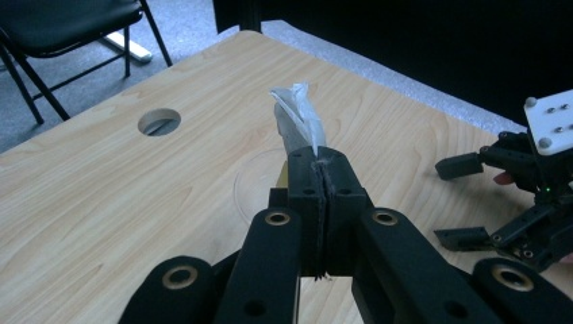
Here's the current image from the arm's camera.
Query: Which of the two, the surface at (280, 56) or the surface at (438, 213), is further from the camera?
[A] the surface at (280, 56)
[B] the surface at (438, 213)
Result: [A]
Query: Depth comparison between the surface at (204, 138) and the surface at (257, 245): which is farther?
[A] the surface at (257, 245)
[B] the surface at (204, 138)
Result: [B]
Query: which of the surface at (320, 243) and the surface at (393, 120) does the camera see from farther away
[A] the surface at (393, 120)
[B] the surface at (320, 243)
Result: [A]
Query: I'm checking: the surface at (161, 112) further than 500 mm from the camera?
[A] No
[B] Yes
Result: [A]
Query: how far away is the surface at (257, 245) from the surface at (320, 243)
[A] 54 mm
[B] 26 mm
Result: [B]
